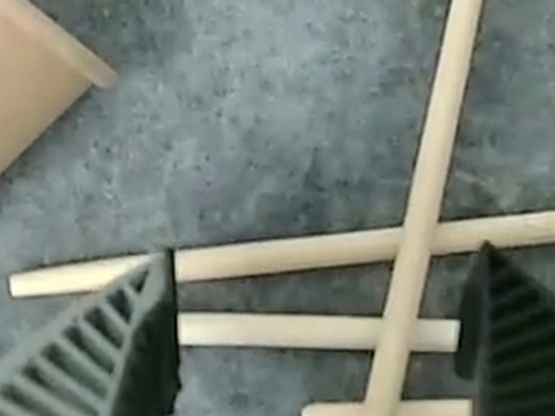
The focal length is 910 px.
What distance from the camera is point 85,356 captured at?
0.10 metres

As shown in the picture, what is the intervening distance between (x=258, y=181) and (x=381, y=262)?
0.03 metres

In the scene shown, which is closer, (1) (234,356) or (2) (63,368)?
(2) (63,368)

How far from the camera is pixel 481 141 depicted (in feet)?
0.57

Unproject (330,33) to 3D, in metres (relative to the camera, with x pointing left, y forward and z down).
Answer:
(-0.011, 0.178, -0.035)

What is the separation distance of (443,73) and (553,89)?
0.02 metres

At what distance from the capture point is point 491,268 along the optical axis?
0.412ft

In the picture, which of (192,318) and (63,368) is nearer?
(63,368)

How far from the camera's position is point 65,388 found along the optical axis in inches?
3.95

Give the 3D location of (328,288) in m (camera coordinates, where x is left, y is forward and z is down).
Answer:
(-0.010, 0.173, 0.015)

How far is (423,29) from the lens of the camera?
0.18 m

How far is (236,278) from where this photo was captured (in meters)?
0.17

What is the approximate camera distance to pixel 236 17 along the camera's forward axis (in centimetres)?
17.9

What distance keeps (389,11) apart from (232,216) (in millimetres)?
51

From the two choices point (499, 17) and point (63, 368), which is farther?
point (499, 17)

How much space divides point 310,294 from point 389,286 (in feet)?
0.05

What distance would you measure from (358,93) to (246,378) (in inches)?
2.30

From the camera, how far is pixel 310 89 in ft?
0.58

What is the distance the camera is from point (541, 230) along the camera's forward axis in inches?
6.70

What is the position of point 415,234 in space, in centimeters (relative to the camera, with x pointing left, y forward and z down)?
(-2.5, 16.8, 0.5)

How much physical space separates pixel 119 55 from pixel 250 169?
0.04m
